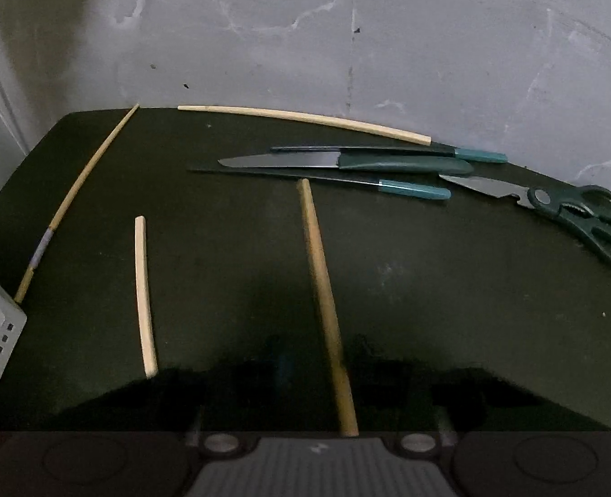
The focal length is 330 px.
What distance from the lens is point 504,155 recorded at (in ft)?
0.779

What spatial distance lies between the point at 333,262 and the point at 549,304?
0.472 feet

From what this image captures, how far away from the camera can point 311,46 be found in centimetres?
22.0

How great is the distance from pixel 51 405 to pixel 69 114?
36.5cm

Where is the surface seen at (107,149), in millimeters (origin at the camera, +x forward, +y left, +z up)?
(277, 192, 98)

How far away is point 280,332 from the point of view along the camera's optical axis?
0.174 meters

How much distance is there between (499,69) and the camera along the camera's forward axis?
0.606ft

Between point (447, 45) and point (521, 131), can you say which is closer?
point (447, 45)

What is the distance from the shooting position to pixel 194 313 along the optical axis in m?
0.182

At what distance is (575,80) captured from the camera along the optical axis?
16.0cm

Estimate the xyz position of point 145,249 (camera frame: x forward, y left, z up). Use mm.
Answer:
(208, 107, 0)

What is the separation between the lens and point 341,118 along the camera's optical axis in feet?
0.880

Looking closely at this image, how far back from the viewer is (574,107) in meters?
0.176

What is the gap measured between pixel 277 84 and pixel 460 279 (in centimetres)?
20.5

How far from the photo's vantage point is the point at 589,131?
0.601ft

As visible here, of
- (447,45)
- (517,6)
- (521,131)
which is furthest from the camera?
(521,131)

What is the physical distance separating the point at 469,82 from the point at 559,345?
189 millimetres

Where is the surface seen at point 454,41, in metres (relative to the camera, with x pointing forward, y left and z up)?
(0.182, -0.099, 0.142)

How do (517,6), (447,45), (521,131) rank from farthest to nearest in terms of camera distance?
(521,131) > (447,45) > (517,6)

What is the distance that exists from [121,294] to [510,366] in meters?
0.237

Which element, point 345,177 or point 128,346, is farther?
point 345,177

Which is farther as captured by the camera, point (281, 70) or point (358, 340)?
point (281, 70)

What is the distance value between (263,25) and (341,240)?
0.173m
